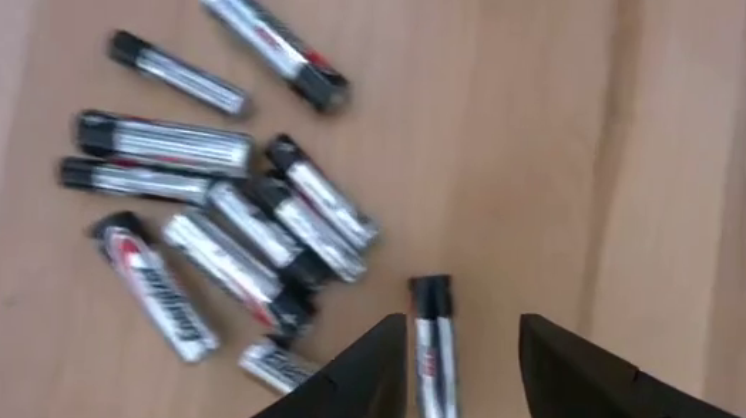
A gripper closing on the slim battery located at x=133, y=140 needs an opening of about 1.3 cm.
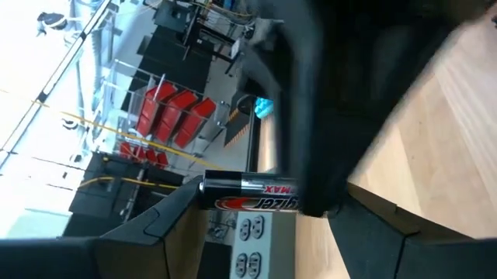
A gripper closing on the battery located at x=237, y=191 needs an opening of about 1.3 cm.
